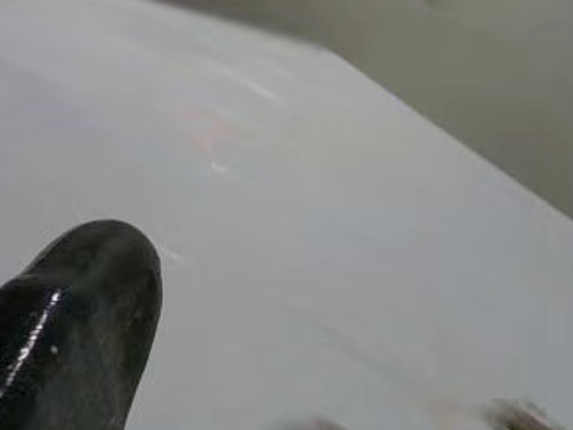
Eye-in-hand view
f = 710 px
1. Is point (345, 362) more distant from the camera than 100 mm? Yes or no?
Yes.
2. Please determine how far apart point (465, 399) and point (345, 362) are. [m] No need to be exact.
0.05 m.
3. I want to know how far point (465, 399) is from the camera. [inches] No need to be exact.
11 in.
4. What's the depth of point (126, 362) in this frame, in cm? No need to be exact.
9 cm.
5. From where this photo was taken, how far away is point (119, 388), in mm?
88 mm.
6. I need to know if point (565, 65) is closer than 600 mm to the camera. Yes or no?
No.
